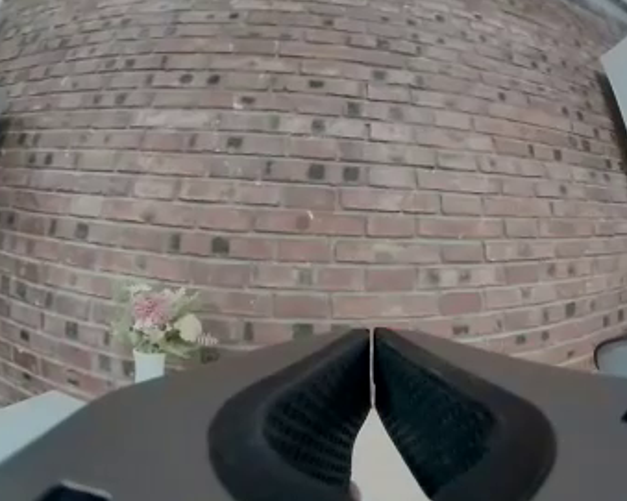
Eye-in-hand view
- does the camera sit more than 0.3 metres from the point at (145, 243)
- yes
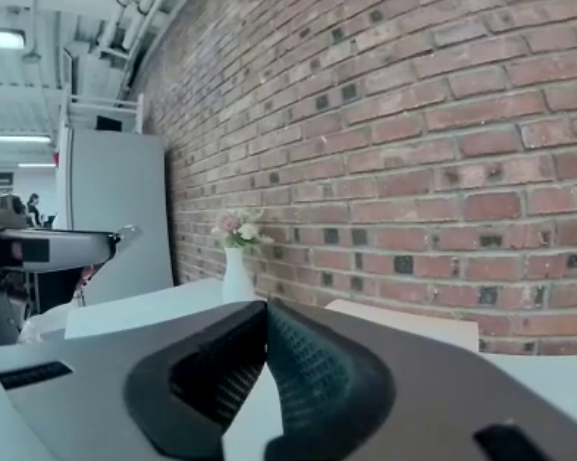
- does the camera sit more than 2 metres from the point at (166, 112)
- no
